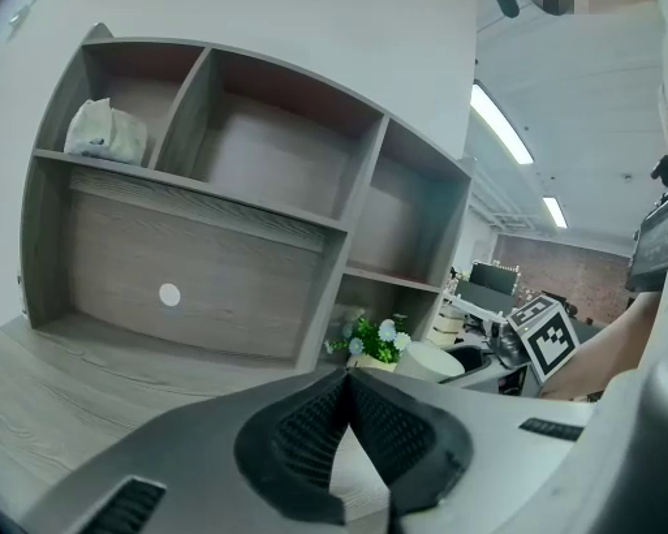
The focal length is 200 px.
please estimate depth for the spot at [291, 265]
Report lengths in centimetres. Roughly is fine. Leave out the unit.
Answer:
44
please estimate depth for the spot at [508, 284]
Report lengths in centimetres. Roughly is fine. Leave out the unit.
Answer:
181
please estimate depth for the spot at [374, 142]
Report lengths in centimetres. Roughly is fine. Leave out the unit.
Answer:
30
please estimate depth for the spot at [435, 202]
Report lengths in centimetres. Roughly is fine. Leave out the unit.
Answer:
48
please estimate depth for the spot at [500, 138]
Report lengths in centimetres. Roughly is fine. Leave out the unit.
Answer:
134
